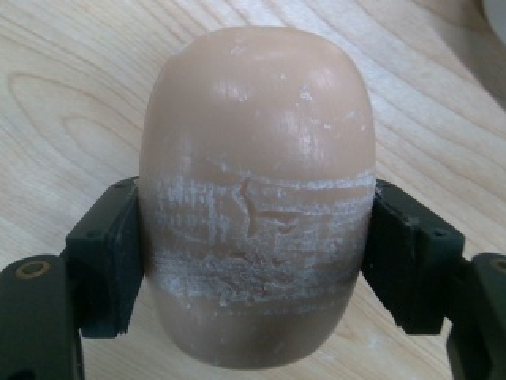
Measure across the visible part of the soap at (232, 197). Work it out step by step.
Actual span: about 5.4 cm
Edges: (138, 197), (372, 197)
Span in the image = 372 - 138 = 234 px
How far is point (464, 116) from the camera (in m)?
0.13
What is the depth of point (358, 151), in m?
0.07
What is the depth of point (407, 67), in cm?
12.1
